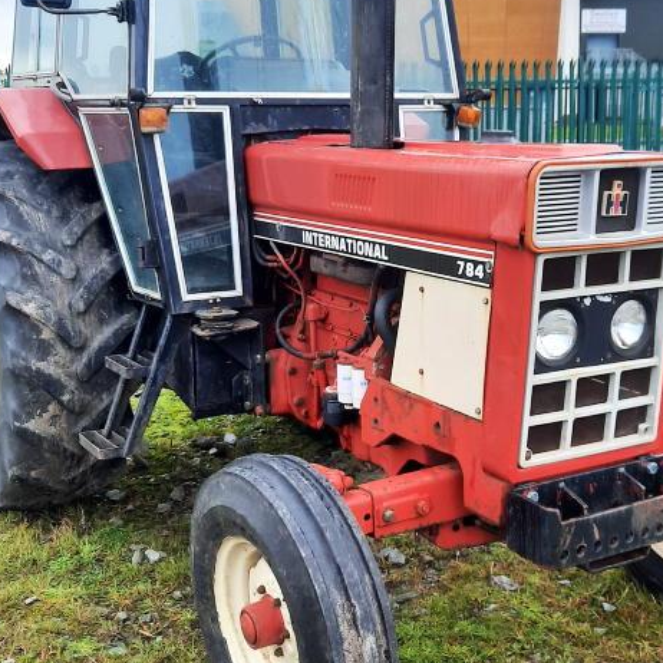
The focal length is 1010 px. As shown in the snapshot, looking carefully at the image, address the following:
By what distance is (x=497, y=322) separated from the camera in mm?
2593

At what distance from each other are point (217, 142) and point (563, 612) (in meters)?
2.01

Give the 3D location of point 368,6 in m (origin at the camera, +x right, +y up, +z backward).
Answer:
(0.11, 0.96, -2.94)

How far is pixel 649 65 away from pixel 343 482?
9377 mm

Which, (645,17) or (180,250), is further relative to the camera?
(645,17)

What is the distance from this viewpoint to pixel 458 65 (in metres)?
3.95

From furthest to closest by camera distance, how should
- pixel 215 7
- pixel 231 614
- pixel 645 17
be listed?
pixel 645 17 → pixel 215 7 → pixel 231 614

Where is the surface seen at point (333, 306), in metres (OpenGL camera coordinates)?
(0.01, 0.09, -3.51)

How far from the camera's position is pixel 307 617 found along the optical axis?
2460 millimetres

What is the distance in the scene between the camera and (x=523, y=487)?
2664mm

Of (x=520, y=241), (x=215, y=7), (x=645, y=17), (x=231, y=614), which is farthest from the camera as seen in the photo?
(x=645, y=17)

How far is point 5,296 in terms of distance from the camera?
3722 mm

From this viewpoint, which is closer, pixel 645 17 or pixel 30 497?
pixel 30 497

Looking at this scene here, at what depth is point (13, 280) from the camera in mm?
3739

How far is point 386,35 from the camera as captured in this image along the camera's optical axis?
116 inches

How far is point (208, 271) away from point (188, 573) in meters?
1.11

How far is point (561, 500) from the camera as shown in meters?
2.72

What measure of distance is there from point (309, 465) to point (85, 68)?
204 centimetres

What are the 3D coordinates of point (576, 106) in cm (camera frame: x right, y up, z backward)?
(269, 247, -1084)

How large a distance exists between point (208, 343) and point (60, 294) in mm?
567

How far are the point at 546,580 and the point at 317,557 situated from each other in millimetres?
1470

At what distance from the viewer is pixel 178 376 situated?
12.7 feet

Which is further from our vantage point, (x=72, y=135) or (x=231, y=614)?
(x=72, y=135)
